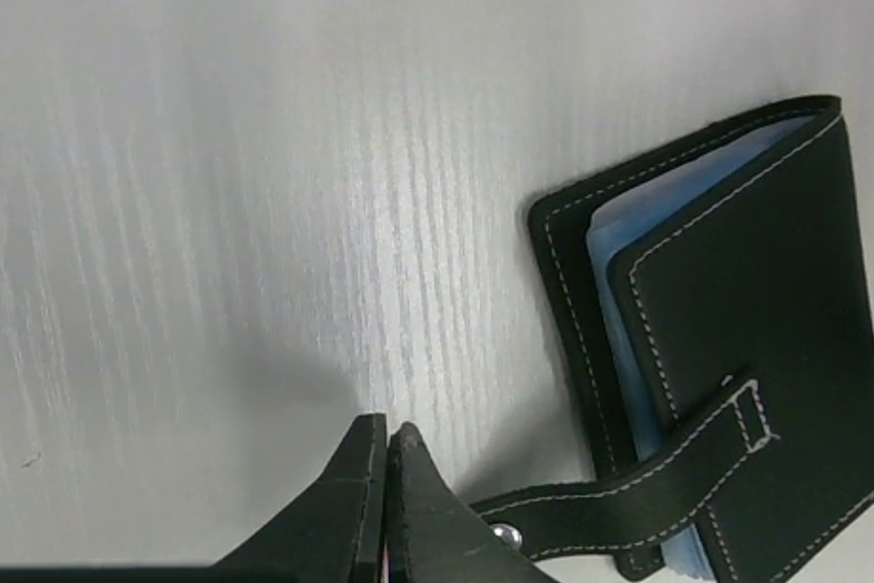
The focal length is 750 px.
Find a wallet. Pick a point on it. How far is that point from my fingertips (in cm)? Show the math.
Where the fingertips would meet: pixel (383, 442), depth ≈ 14.9 cm
Wallet: pixel (701, 267), depth ≈ 15.6 cm
Forward = object depth - fingertip depth = 15.6 - 14.9 = 0.7 cm
Right of the fingertips ≈ 6.7 cm
Down from the fingertips ≈ -3.6 cm
Distance = √(forward² + right² + down²) = √(0.7² + 6.7² + (-3.6)²) = 7.6 cm
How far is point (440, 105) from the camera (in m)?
0.15
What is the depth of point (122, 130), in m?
0.13
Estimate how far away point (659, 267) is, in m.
0.15
